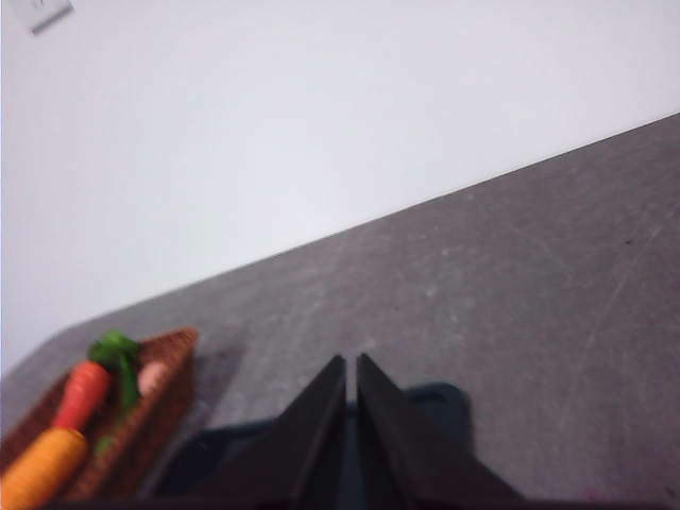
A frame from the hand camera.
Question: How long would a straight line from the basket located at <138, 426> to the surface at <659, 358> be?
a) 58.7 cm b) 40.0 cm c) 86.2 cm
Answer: b

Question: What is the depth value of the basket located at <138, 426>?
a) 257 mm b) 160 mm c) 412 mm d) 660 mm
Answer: c

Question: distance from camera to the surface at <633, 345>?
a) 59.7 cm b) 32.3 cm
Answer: b

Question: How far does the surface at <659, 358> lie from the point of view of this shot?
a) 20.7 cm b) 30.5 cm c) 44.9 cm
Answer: b

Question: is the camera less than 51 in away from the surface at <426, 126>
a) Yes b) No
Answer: a

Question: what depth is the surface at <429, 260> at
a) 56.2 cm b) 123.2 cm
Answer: a

